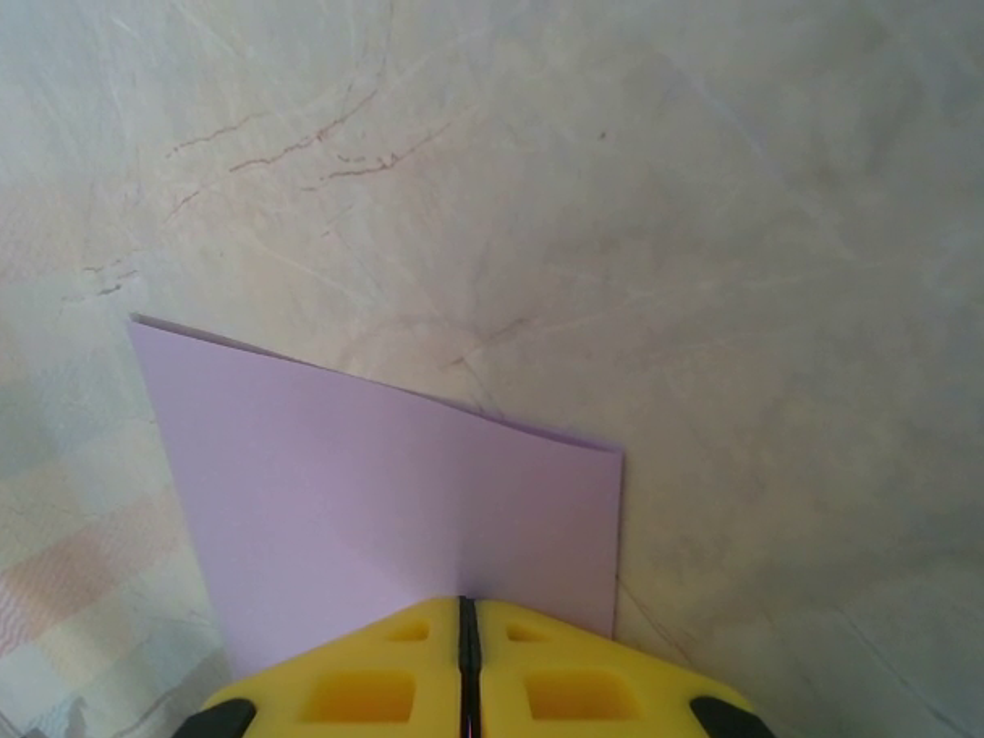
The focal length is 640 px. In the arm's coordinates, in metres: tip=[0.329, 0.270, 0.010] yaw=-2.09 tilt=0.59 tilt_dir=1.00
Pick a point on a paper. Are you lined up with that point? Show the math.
Paper: pixel (345, 500)
Where the gripper would land: (476, 625)
Error right in the picture ≈ -0.024 m
Error up in the picture ≈ 0.013 m
Picture right, in the arm's axes = (cos(yaw), sin(yaw)) = (cos(-2.09), sin(-2.09)) = (-0.496, -0.868)
Picture up, in the arm's axes = (-sin(yaw), cos(yaw)) = (0.868, -0.496)
Move = error right × picture right + error up × picture up = -0.024 × (-0.496, -0.868) + 0.013 × (0.868, -0.496) = (0.023, 0.014) m
Goal = tip + move = (0.329, 0.270) + (0.023, 0.014) = (0.352, 0.284) m
Distance to move = √(0.023² + 0.014²) = 0.027 m
Lined up (within 0.02 m)? 0.027 ≥ 0.02, so no
